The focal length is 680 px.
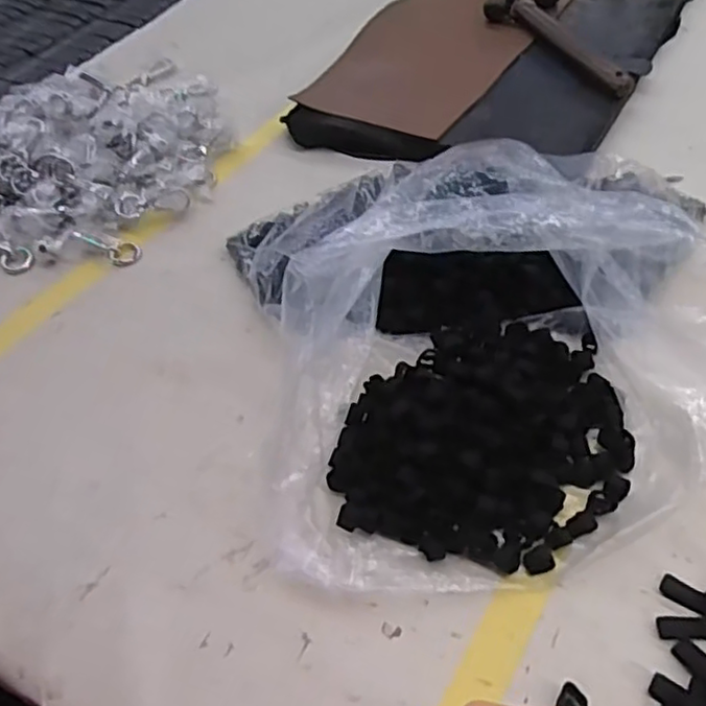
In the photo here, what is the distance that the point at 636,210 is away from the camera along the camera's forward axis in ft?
1.021

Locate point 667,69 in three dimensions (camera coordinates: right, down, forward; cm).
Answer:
(28.9, -26.0, 60.5)

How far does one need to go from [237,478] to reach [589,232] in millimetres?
235

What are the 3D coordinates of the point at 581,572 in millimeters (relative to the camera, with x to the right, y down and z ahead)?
(116, 111, 338)

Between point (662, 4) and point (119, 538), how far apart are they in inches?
26.58

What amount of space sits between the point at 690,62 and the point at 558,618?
0.538m

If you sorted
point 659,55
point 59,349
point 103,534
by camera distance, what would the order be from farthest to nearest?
1. point 659,55
2. point 59,349
3. point 103,534

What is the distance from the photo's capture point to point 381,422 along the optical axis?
38.5 cm

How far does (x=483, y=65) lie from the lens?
0.651 m

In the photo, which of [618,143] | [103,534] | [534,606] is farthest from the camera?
[618,143]

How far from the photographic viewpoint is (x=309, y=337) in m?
0.337

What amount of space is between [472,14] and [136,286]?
0.442 m

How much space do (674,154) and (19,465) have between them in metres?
0.524

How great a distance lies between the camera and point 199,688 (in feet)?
1.091

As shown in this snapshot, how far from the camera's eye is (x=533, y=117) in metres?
0.571

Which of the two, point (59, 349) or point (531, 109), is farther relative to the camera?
point (531, 109)

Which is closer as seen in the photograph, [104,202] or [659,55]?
[104,202]

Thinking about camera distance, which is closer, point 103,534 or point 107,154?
point 103,534

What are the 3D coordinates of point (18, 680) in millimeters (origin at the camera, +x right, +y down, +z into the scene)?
(-160, 158, 344)

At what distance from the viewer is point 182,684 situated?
1.096 ft

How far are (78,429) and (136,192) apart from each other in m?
0.215

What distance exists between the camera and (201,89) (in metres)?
0.654

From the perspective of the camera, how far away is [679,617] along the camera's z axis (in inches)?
12.49
